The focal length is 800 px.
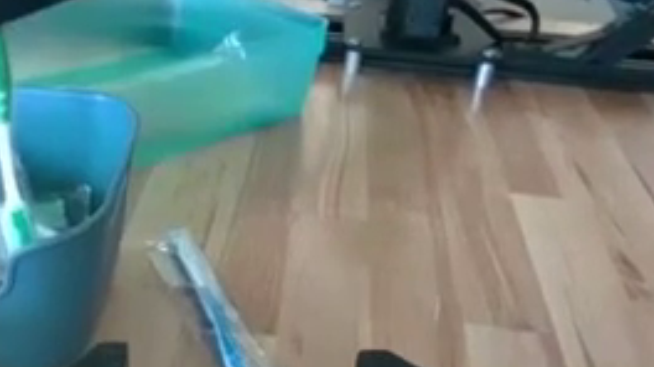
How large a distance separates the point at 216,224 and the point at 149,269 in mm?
61

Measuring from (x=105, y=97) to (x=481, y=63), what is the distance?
39.0 cm

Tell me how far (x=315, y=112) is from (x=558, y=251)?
0.697ft

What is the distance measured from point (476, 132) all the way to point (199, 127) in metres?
0.205

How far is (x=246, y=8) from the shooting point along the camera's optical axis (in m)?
0.636

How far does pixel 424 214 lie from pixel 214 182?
0.128 m

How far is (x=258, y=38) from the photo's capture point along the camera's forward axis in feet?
2.071

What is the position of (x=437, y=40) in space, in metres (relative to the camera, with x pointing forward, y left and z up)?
(0.718, -0.088, 0.118)

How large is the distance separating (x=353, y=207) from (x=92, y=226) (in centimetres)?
22.1

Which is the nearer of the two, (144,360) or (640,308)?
(144,360)

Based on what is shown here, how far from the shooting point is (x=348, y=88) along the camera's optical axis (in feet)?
2.181

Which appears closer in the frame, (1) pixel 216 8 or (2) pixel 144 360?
(2) pixel 144 360

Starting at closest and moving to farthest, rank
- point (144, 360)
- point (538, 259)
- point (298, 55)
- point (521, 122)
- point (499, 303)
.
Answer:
point (144, 360)
point (499, 303)
point (538, 259)
point (298, 55)
point (521, 122)

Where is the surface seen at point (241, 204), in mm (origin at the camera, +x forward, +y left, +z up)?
(482, 52, -13)

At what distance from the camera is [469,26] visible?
0.751 m

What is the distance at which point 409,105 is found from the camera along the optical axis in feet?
2.119

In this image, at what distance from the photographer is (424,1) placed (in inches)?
27.54

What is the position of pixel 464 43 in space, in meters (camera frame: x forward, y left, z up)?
(0.721, -0.110, 0.116)

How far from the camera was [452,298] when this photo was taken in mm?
423

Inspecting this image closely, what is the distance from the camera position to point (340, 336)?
1.254 ft

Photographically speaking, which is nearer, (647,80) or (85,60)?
(85,60)

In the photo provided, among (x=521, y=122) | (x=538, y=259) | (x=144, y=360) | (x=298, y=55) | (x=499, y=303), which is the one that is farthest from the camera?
(x=521, y=122)

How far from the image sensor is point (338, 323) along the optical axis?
390 mm
